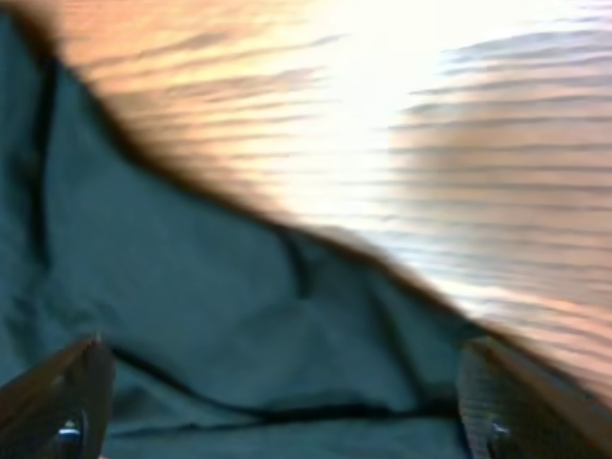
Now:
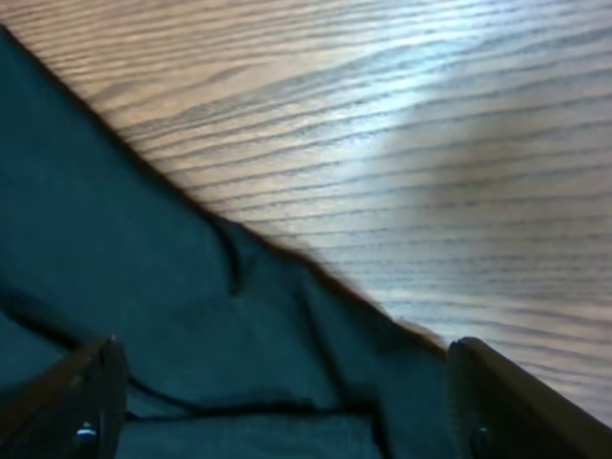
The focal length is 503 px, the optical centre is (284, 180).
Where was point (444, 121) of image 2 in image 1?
[578, 120]
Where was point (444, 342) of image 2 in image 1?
[533, 348]
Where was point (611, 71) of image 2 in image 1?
out of view
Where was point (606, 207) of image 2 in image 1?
out of view
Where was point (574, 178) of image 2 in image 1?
out of view
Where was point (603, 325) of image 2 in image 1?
out of view
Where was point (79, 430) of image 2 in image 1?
on the gripper
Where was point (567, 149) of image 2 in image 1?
out of view
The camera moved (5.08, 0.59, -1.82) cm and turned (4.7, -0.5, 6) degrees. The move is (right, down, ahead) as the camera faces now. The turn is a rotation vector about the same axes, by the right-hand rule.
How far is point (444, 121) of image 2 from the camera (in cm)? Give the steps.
Match in image 1: (578, 120)
Lens distortion: small
Corrected for the turn = (578, 120) rotated by (-4.7, 0.5, -6) degrees = (576, 131)
Shift in x = 576 - 444 = 132 px
Pixels from centre = 576 - 284 = 292 px
Depth = (focal length × move right - pixels from centre × move ahead) / shift = (503 × 5.08 - 292 × (-1.82)) / 132 = (2555.24 - (-531.44)) / 132 = 3086.68 / 132 = 23.4 cm
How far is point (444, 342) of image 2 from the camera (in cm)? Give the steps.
Match in image 1: (533, 348)
Lens distortion: small
Corrected for the turn = (533, 348) rotated by (-4.7, 0.5, -6) degrees = (565, 368)
Shift in x = 565 - 444 = 121 px
Pixels from centre = 565 - 284 = 281 px
Depth = (focal length × move right - pixels from centre × move ahead) / shift = (503 × 5.08 - 281 × (-1.82)) / 121 = (2555.24 - (-511.42)) / 121 = 3066.66 / 121 = 25.3 cm
